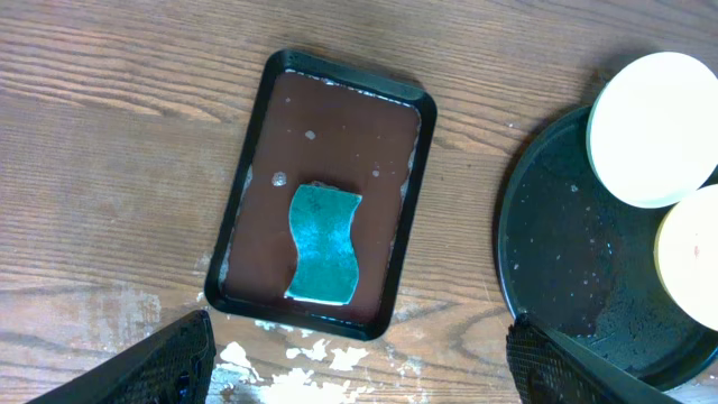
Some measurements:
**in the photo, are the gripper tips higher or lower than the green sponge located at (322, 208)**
In the photo, the gripper tips appear lower than the green sponge located at (322, 208).

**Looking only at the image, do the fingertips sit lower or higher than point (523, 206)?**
The fingertips are lower in the image.

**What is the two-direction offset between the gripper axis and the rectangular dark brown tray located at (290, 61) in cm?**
The offset is 7.8 centimetres to the left and 3.7 centimetres up.

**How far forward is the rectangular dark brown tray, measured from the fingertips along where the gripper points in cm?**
Around 35.1 centimetres forward.

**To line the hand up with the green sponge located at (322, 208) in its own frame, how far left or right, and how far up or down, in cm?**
To line the gripper up with the green sponge located at (322, 208) in its own frame, it should move 4.1 centimetres to the left and 9.9 centimetres down.

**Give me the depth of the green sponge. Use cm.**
Depth: 37.8 centimetres.

